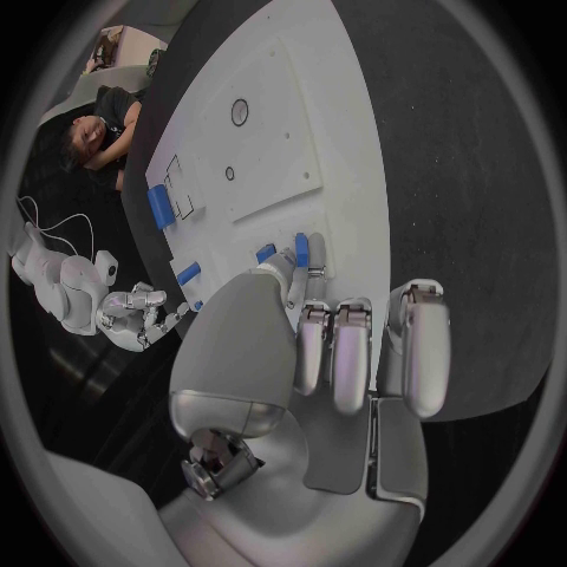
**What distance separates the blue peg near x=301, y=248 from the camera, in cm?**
13.3 cm

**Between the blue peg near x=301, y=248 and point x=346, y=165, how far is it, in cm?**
6.6 cm

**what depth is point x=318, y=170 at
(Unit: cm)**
11.4 cm

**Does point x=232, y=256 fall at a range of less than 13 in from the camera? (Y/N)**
Y

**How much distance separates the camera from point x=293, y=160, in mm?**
116 mm

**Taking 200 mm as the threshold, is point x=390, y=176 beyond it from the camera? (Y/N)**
N

